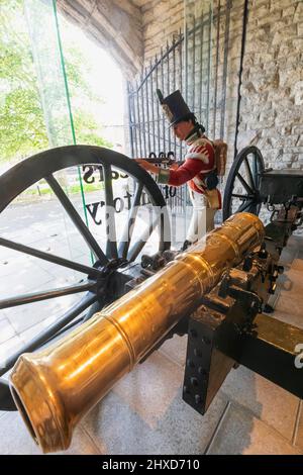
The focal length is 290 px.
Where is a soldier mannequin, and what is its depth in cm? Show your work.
Location: (191, 167)
Edge pixels: (175, 92), (203, 233)
Size in the image = √((203 − 175)² + (233 − 92)²) = 144 px
Actual size ≈ 111.6 cm
Depth = focal length × actual size ÷ size in the image = 290 × 111.6 ÷ 144 = 224.8 cm
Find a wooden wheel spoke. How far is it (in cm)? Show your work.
Location: (109, 214)
Edge pixels: (106, 164), (112, 258)
Size in the image = √((112 − 106)² + (258 − 164)²) = 94 px
Actual size ≈ 55.8 cm
Depth = focal length × actual size ÷ size in the image = 290 × 55.8 ÷ 94 = 172.1 cm
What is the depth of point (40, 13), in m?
1.805
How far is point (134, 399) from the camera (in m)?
1.532
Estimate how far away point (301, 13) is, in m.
3.241
